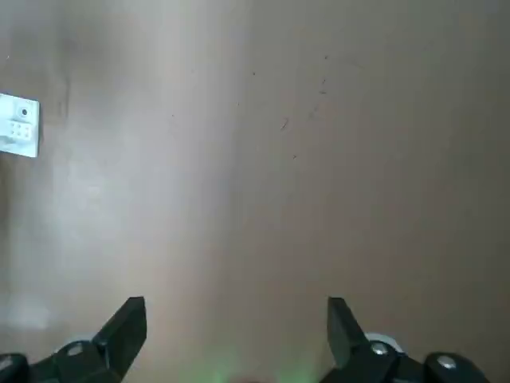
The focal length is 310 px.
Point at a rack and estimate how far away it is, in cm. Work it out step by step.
Position in the image: (17, 126)
Endpoints: (19, 97), (19, 155)
Apparent size = 155 - 97 = 58 px
Physical size ≈ 10.0 cm
Distance = focal length × physical size / apparent size = 310 × 10.0 / 58 = 53.4 cm
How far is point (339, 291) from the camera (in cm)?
61.1
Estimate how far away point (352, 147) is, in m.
0.543
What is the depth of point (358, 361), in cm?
9.1
